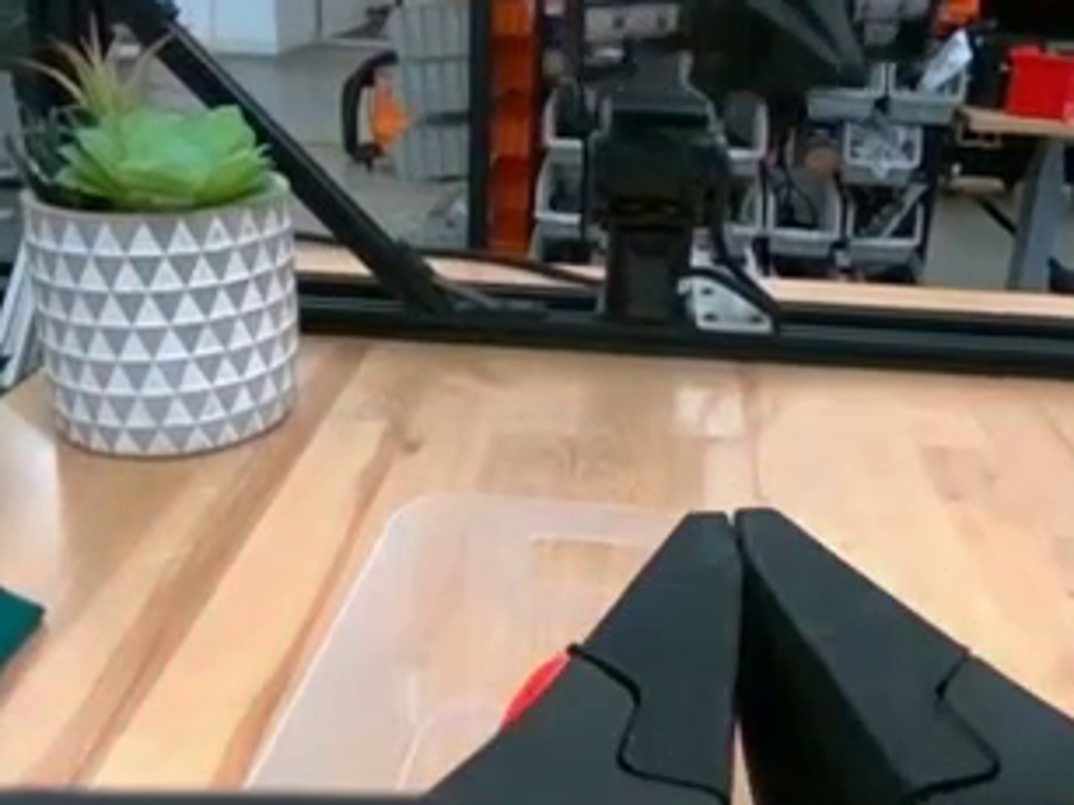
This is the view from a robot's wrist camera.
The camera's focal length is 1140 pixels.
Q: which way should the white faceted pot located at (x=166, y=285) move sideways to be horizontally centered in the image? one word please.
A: Right
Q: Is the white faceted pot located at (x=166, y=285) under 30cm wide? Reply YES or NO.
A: YES
